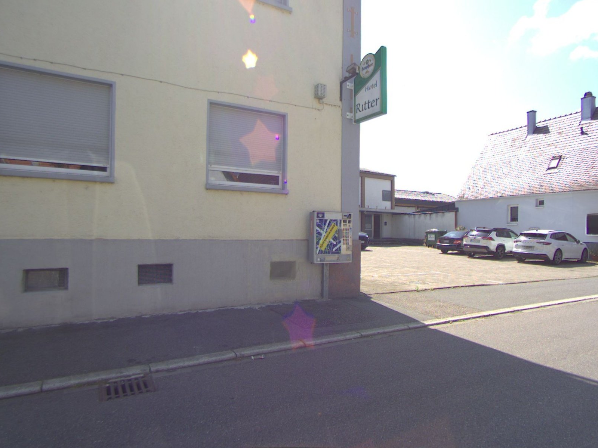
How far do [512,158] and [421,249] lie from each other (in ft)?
34.3

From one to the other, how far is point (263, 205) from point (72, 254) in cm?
336

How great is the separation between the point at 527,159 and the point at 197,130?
25481 mm

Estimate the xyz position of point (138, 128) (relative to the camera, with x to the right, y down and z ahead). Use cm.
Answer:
(-271, -156, 620)

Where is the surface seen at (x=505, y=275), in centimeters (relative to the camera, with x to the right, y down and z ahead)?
(681, 165, 1223)

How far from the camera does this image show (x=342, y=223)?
7.75 metres

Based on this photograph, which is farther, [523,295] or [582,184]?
[582,184]

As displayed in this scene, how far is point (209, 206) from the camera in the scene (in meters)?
6.83

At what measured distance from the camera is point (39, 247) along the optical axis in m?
5.46

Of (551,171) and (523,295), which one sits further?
(551,171)

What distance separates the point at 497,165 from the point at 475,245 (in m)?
10.2

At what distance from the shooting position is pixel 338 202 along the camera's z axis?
8.23 meters

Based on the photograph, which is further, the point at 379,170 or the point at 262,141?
the point at 379,170

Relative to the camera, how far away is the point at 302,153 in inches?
307

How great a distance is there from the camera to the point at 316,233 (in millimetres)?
7423

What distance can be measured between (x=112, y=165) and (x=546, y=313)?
326 inches

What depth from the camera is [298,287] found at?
768 centimetres

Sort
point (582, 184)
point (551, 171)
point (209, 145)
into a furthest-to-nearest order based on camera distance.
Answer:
point (551, 171)
point (582, 184)
point (209, 145)

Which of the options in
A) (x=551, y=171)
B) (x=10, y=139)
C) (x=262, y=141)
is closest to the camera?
(x=10, y=139)

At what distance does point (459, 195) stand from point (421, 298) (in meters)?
22.5

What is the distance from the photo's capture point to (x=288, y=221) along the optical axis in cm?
764

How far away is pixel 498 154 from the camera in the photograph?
28029mm

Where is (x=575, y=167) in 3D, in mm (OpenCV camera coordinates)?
(16375, -3233, 22025)
